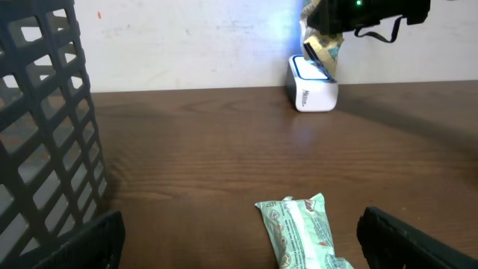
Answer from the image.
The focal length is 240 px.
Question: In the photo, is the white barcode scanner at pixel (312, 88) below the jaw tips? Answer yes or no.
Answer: No.

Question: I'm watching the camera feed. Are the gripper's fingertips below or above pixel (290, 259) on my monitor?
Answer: Above.

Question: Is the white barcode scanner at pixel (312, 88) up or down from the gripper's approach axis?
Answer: Down.

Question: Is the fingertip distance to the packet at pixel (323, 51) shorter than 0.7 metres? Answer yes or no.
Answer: Yes.

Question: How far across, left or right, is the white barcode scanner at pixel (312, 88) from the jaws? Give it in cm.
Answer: 14.1 centimetres to the right.

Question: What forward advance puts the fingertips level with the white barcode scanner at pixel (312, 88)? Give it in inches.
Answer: About 15.7 inches.

